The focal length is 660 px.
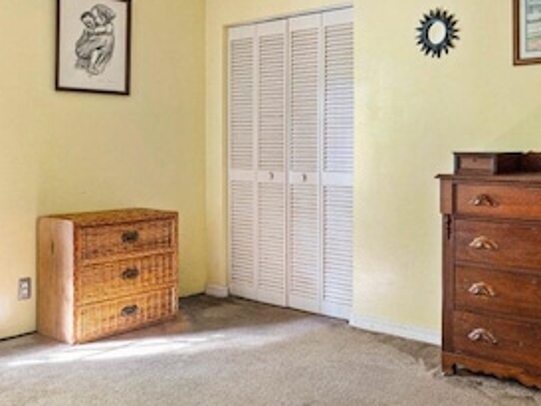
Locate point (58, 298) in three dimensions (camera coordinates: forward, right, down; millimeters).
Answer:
(3961, -1182, 529)

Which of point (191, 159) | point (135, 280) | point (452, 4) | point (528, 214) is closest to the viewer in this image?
point (528, 214)

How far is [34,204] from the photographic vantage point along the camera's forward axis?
13.5ft

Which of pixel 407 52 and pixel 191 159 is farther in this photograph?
pixel 191 159

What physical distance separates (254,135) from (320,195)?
2.40ft

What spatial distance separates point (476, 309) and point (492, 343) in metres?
0.16

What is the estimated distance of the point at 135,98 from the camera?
4568 millimetres

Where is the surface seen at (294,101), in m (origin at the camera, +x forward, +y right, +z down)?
(4.39, 0.17, -0.68)

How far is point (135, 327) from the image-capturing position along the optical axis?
4.13 meters

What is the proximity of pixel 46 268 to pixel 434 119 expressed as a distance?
2.41 metres

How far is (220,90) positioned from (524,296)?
2.81 meters

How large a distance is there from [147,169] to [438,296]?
7.23ft

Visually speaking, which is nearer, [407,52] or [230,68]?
[407,52]

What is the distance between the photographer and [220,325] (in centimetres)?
417

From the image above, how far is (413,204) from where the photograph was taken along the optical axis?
372 cm

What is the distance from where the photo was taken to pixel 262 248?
186 inches

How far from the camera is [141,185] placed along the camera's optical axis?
15.3 feet

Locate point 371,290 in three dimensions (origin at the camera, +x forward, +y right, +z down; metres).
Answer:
(3.98, 0.62, 0.52)

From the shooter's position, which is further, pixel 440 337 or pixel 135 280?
pixel 135 280

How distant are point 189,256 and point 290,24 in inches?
72.8

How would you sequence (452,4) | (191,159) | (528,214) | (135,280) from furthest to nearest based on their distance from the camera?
1. (191,159)
2. (135,280)
3. (452,4)
4. (528,214)

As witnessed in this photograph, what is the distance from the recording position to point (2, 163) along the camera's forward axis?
395 centimetres

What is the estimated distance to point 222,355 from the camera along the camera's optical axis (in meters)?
3.59
